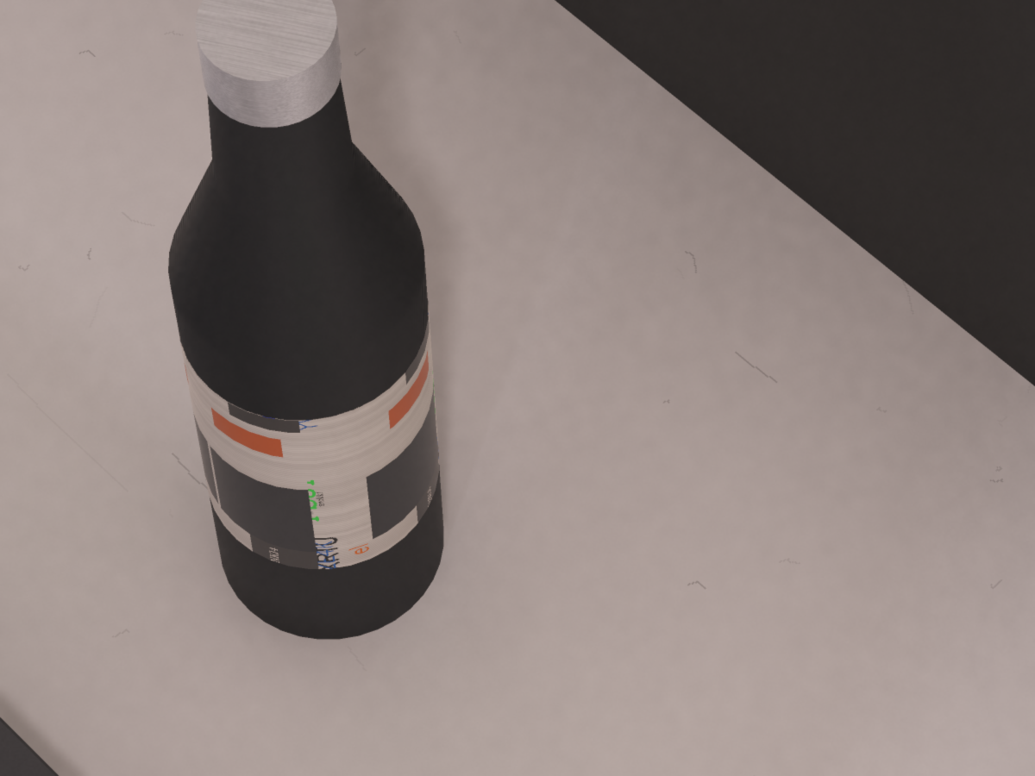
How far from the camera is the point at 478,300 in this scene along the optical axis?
99.3 centimetres

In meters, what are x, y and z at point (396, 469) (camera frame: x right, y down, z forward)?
(-0.030, 0.020, 0.879)

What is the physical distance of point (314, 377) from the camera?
825mm

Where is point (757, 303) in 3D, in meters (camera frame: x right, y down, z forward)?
(0.067, -0.024, 0.991)

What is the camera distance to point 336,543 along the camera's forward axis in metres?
0.895

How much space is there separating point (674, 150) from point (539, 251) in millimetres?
51

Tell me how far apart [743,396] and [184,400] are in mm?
153

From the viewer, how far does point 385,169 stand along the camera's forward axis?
1.016 metres

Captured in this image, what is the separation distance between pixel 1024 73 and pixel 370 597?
0.214m

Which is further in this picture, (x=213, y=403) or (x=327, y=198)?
(x=213, y=403)

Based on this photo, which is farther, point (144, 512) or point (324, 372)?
point (144, 512)

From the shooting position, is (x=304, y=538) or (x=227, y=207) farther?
(x=304, y=538)

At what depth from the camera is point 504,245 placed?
3.288ft

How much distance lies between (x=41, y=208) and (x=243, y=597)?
141 mm

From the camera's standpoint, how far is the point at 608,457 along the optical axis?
967 mm

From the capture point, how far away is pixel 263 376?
82.5cm

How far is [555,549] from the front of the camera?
0.953m

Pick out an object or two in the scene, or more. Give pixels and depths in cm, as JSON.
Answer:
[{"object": "bottle", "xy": [305, 336], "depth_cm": 81.5}]
